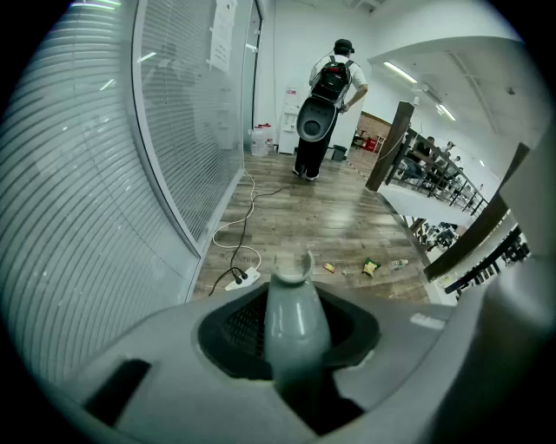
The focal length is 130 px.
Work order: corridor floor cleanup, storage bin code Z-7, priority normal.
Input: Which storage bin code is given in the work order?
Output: Z-7
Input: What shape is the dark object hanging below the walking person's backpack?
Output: It is a rounded oval.
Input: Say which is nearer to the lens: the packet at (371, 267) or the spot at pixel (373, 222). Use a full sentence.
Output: In this photo, of the packet at (371, 267) and the spot at pixel (373, 222), the one closer to the camera is the packet at (371, 267).
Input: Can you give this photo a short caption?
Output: Person with a backpack in an office corridor
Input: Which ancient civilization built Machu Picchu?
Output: The Inca
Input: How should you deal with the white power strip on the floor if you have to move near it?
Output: Steer around it and avoid snagging or pulling its cables.
